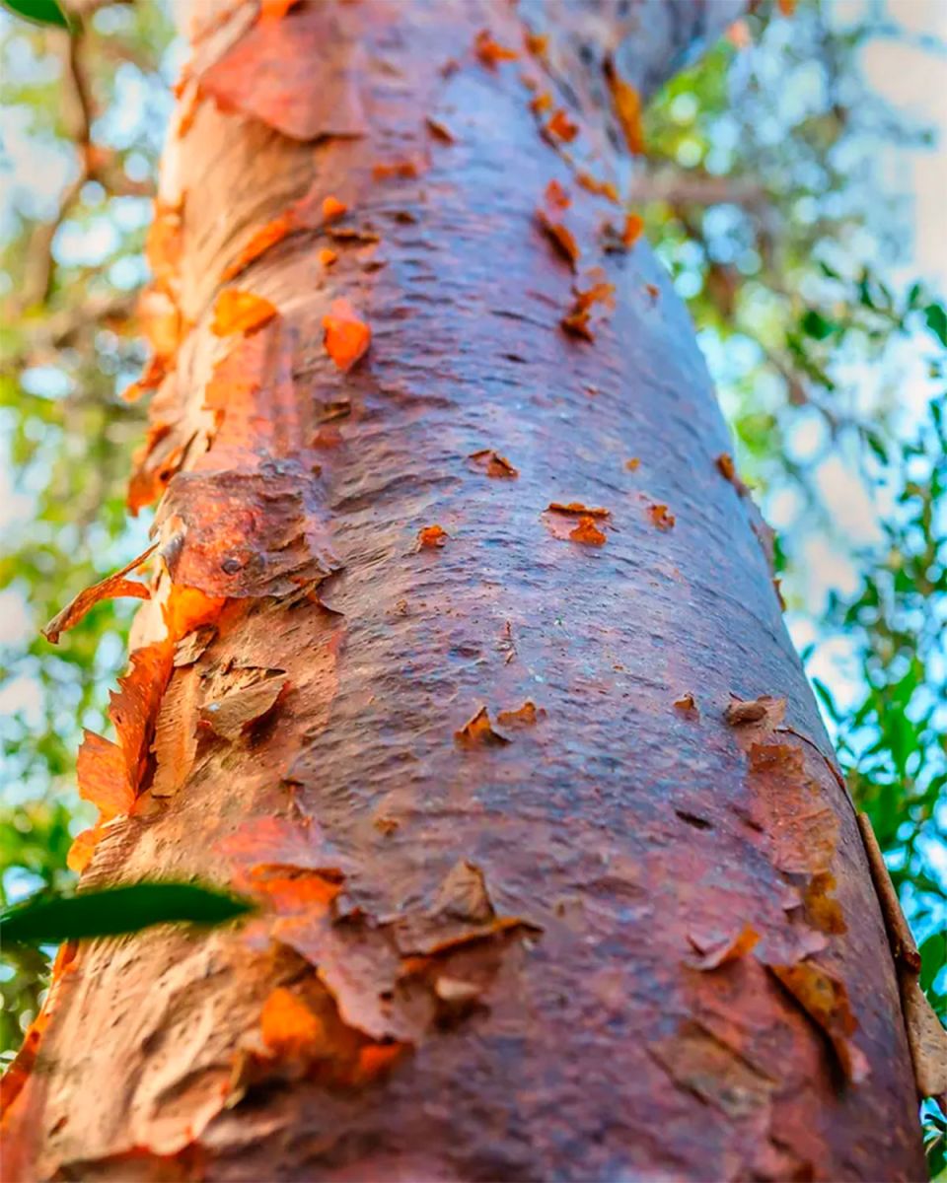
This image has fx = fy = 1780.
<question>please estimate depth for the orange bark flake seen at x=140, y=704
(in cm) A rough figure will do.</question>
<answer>76 cm</answer>
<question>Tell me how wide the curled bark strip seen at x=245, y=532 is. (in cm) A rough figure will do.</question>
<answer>7 cm</answer>
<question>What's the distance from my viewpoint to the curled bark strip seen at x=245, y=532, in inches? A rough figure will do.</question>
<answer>31 in</answer>
